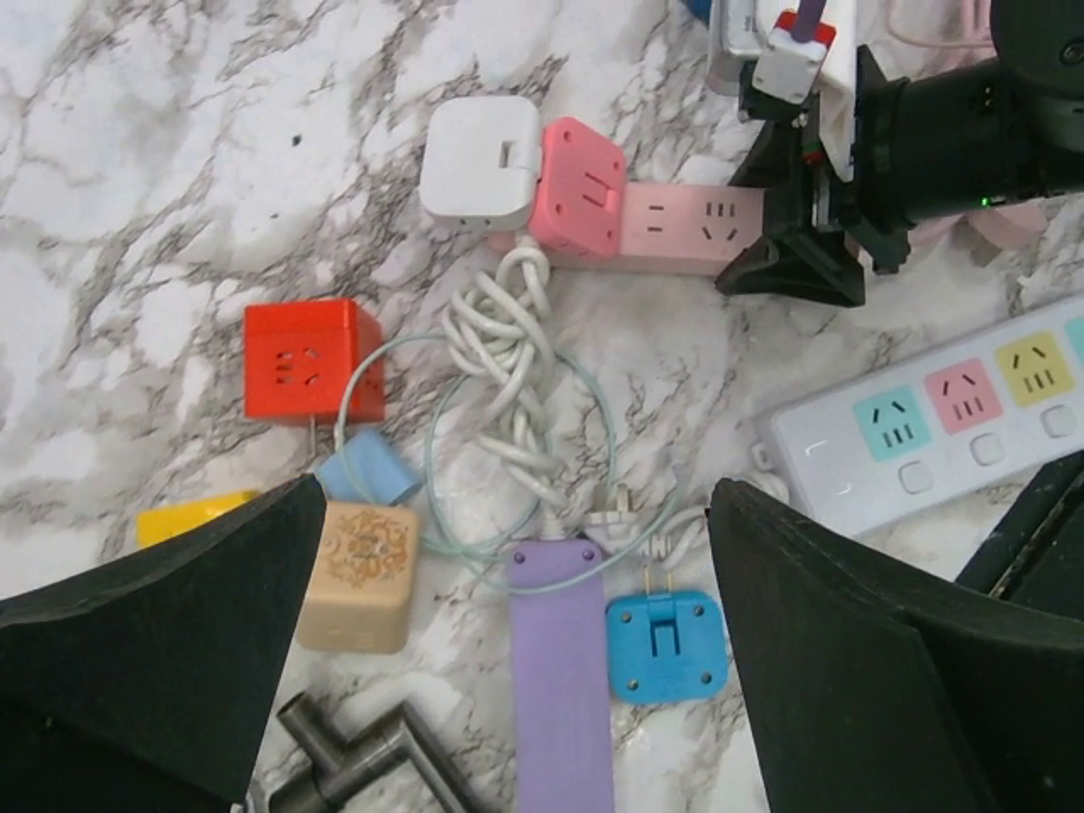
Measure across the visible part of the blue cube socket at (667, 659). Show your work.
Physical size ≈ 5.7 cm
Opposite edges: (662, 593), (671, 701)
Size in pixels = √((671 − 662)² + (701 − 593)²) = 108 px
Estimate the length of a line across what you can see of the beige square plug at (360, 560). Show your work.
Physical size ≈ 7.3 cm
Opposite edges: (349, 650), (368, 506)
Size in pixels = √((368 − 349)² + (650 − 506)²) = 145 px
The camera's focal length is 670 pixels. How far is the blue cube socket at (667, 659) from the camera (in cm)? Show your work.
Distance from the camera = focal length × physical size / size in pixels = 670 × 5.7 / 108 = 35.4 cm
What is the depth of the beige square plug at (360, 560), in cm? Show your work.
Distance from the camera = focal length × physical size / size in pixels = 670 × 7.3 / 145 = 33.7 cm
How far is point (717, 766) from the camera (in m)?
0.37
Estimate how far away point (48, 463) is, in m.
0.39
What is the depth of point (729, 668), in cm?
35.8
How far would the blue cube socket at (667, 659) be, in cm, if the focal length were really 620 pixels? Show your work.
Distance from the camera = focal length × physical size / size in pixels = 620 × 5.7 / 108 = 32.7 cm
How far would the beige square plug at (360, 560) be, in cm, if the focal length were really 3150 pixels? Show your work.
Distance from the camera = focal length × physical size / size in pixels = 3150 × 7.3 / 145 = 158.6 cm
